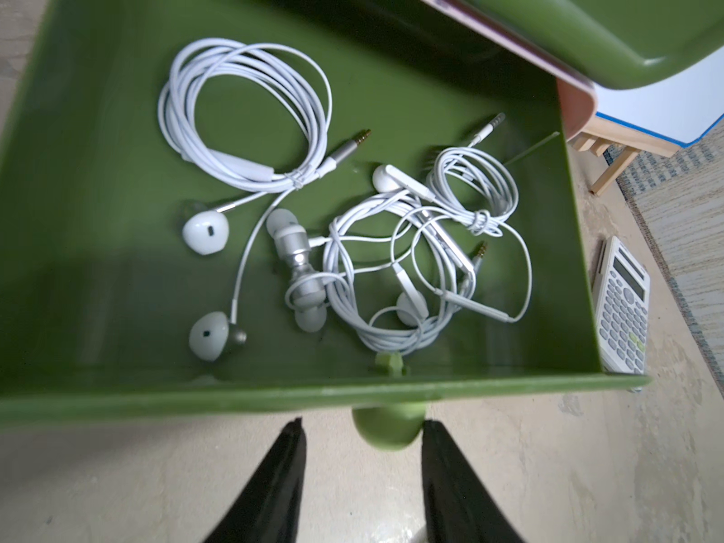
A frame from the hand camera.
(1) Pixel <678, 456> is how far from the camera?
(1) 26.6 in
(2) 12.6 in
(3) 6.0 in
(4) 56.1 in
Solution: (2) 12.6 in
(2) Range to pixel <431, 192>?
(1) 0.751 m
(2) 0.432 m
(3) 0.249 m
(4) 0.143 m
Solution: (4) 0.143 m
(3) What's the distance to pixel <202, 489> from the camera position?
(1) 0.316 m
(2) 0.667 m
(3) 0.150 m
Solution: (3) 0.150 m
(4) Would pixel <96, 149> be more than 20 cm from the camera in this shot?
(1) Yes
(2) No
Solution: (2) No
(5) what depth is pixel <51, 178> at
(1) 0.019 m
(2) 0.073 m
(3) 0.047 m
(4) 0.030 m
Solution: (2) 0.073 m
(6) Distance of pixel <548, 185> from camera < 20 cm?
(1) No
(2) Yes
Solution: (2) Yes
